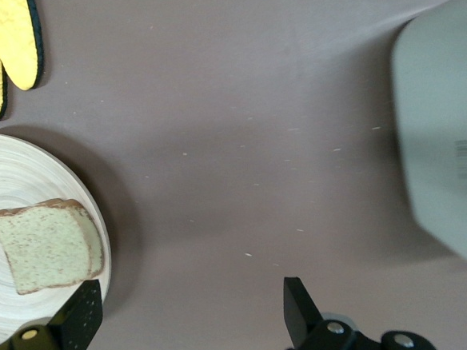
**Question:** Vertically in the image, from the bread to the plate at (x=4, y=172): up or down?
**Answer:** up

**Question:** As pictured, is the plate at (x=4, y=172) to the right or the left of the gripper fingers?
**Answer:** left

**Question:** Hey, the gripper's getting a bit close to the bread — which way should it scoot sideways to back off?
**Answer:** right

